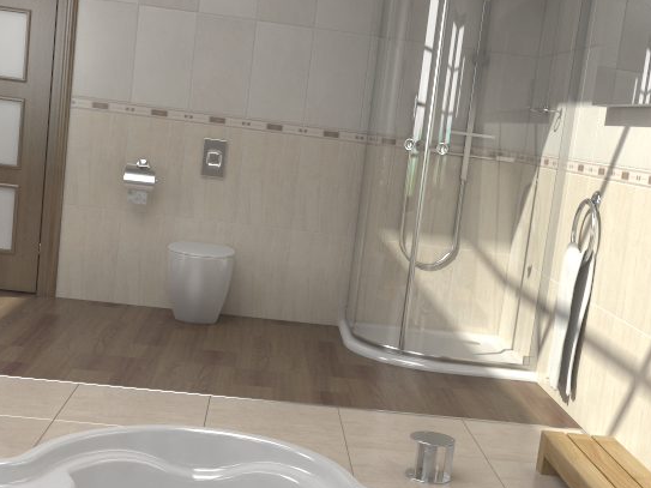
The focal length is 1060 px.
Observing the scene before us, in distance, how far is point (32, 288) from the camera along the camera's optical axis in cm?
577

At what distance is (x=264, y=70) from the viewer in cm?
568

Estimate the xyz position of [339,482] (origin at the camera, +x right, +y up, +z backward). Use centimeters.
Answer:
(4, -75, -329)

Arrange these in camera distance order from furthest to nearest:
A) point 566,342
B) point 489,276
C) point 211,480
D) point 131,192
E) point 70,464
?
point 131,192
point 489,276
point 566,342
point 211,480
point 70,464

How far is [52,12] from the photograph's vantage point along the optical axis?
221 inches

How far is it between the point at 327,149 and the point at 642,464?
286 centimetres

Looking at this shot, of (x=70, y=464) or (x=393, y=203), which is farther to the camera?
(x=393, y=203)

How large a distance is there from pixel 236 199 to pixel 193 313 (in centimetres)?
70

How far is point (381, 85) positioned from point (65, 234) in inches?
73.5

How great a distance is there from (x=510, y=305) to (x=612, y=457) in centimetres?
163

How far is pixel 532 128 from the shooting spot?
4910mm

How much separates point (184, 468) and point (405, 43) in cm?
239

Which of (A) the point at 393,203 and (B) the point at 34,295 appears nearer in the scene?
(A) the point at 393,203

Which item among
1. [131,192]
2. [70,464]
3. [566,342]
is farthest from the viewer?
[131,192]

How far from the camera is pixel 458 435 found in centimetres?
396

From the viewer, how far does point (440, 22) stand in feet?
16.1

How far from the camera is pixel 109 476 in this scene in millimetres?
3454

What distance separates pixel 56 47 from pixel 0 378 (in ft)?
7.13

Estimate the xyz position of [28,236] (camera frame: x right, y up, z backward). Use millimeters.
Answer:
(-1575, 35, -5737)

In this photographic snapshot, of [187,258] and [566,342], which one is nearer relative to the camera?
[566,342]

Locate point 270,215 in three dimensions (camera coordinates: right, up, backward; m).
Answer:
(-0.30, 0.15, -5.77)

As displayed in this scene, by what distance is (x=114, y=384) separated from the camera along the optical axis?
4147mm

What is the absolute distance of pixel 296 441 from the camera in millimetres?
3667
